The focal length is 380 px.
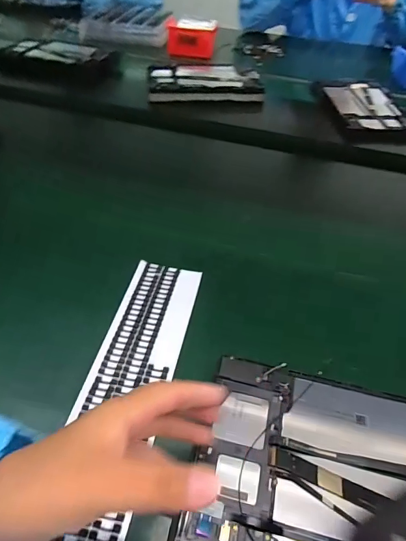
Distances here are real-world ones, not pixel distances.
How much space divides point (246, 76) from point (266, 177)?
9.24 inches

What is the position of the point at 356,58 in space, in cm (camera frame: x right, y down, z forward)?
(46.8, -64.7, 116.1)

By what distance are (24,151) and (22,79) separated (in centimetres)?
29.9

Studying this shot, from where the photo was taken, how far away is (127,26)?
101.1 centimetres

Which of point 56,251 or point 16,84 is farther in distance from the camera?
point 16,84

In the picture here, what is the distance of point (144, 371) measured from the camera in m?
0.35

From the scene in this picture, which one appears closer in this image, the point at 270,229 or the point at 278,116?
the point at 270,229

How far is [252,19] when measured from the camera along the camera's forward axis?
109.6 centimetres

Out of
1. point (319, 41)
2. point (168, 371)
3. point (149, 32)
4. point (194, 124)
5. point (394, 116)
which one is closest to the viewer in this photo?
point (168, 371)

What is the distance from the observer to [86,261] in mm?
832

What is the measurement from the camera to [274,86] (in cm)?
114.6

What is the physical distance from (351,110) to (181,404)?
75.8cm

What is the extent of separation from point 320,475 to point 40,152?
0.70 metres

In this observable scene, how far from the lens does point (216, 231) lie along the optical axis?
94.6cm

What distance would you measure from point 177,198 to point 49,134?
1.028ft

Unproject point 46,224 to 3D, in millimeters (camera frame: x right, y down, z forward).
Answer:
(-310, -91, 753)

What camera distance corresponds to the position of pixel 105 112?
2.647 feet

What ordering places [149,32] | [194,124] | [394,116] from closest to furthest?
[394,116]
[194,124]
[149,32]

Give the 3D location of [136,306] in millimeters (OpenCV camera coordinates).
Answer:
(-69, 38, 399)

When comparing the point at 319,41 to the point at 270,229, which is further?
the point at 319,41

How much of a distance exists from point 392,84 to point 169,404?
1.03m

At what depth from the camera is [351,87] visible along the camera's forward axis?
2.823ft

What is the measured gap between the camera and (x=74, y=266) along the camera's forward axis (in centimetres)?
81.6
